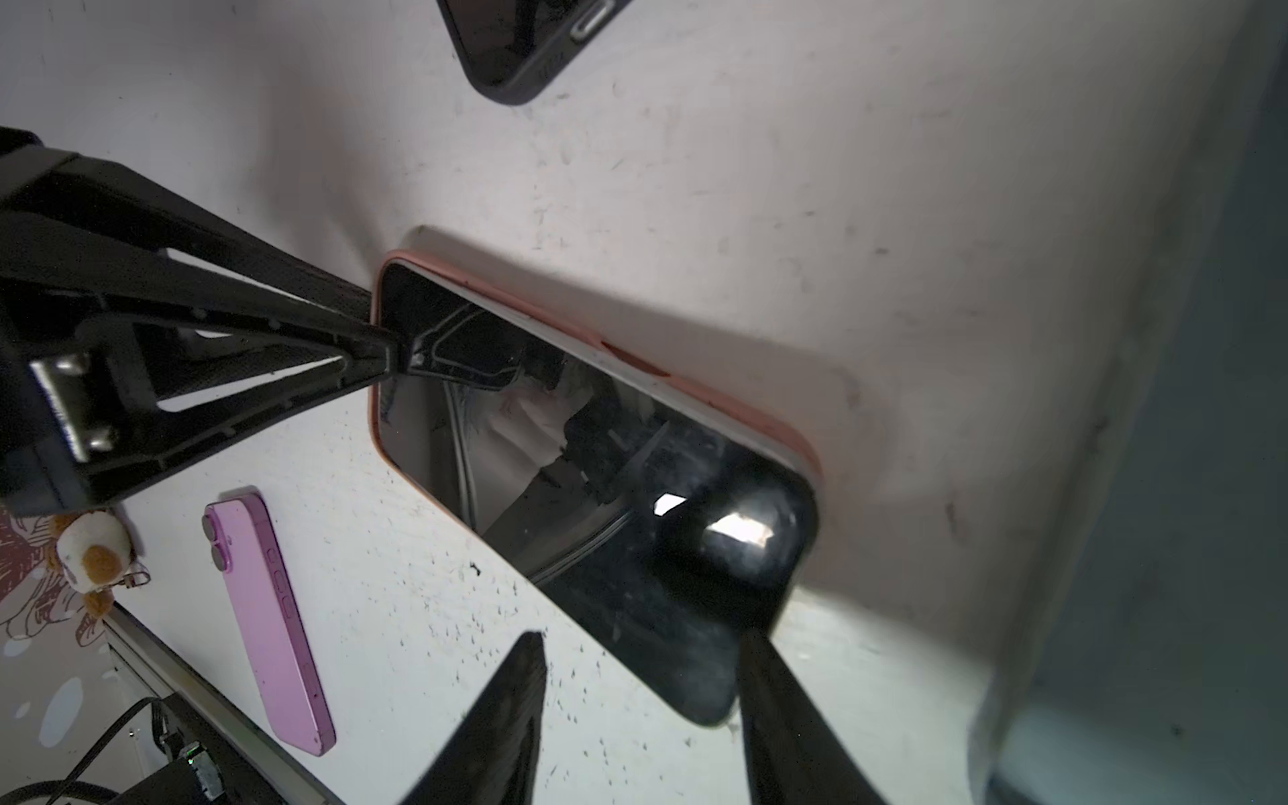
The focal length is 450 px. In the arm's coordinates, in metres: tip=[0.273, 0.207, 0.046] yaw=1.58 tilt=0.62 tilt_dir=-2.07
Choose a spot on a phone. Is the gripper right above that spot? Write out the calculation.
Phone: pixel (235, 521)
Where the gripper would land: (680, 601)
Error right in the picture ~ -0.277 m
Error up in the picture ~ -0.044 m (measured parallel to the ground, though from here the point appears above the landing spot)
Picture right, in the arm's axes = (cos(yaw), sin(yaw)) = (cos(1.58), sin(1.58)) = (-0.009, 1.000)
Picture up, in the arm's axes = (-sin(yaw), cos(yaw)) = (-1.000, -0.009)
Move = error right * picture right + error up * picture up = -0.277 * (-0.009, 1.000) + (-0.044) * (-1.000, -0.009) = (0.046, -0.277) m
Goal = tip + move = (0.273, 0.207) + (0.046, -0.277) = (0.319, -0.070) m
Length of the move = sqrt(0.046**2 + (-0.277)**2) = 0.281 m
Lined up (within 0.02 m)? 0.281 >= 0.02, so no
